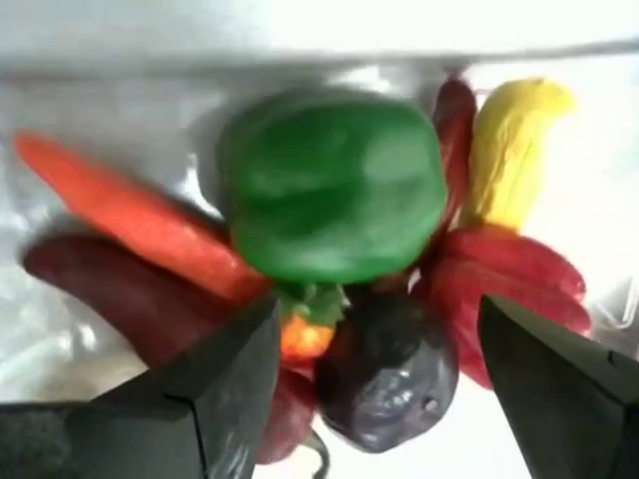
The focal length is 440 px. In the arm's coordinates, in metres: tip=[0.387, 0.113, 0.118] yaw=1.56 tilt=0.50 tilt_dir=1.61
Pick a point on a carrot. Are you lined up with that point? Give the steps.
Carrot: pixel (120, 212)
Spot straight below the gripper: (294, 251)
Error right in the picture ≈ -0.052 m
Error up in the picture ≈ 0.011 m
Picture right, in the arm's axes = (cos(yaw), sin(yaw)) = (cos(1.56), sin(1.56)) = (0.011, 1.000)
Picture up, in the arm's axes = (-sin(yaw), cos(yaw)) = (-1.000, 0.011)
Move = error right × picture right + error up × picture up = -0.052 × (0.011, 1.000) + 0.011 × (-1.000, 0.011) = (-0.012, -0.052) m
New position = tip + move = (0.387, 0.113) + (-0.012, -0.052) = (0.375, 0.061) m
Length of the move = √((-0.012)² + (-0.052)²) = 0.053 m
Lined up (within 0.02 m)? 0.053 ≥ 0.02, so no
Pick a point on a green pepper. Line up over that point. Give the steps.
Green pepper: pixel (334, 186)
Spot straight below the gripper: (294, 251)
Error right in the picture ≈ 0.017 m
Error up in the picture ≈ 0.022 m
Picture right, in the arm's axes = (cos(yaw), sin(yaw)) = (cos(1.56), sin(1.56)) = (0.011, 1.000)
Picture up, in the arm's axes = (-sin(yaw), cos(yaw)) = (-1.000, 0.011)
Move = error right × picture right + error up × picture up = 0.017 × (0.011, 1.000) + 0.022 × (-1.000, 0.011) = (-0.022, 0.017) m
New position = tip + move = (0.387, 0.113) + (-0.022, 0.017) = (0.365, 0.130) m
Length of the move = √((-0.022)² + 0.017²) = 0.028 m
Lined up already (within 0.02 m)? 0.028 ≥ 0.02, so no
